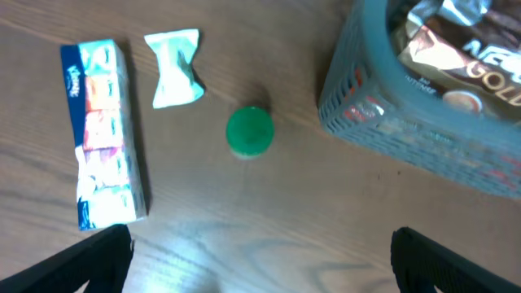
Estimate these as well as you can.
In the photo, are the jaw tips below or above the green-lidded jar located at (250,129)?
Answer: below
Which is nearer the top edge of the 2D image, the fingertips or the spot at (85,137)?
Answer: the spot at (85,137)
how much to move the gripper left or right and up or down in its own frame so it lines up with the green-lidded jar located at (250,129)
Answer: left by 1.6 cm; down by 6.4 cm
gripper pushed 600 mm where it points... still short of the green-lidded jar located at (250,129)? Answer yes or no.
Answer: no
